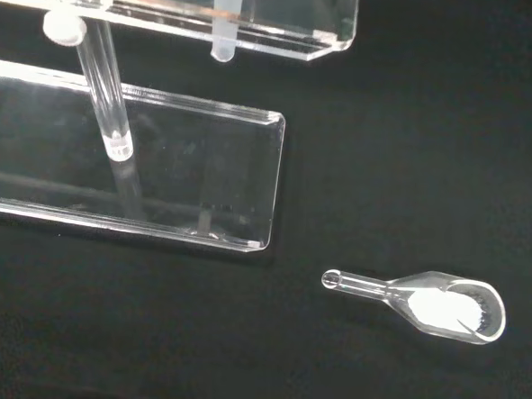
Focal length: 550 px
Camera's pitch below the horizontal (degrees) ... 67 deg
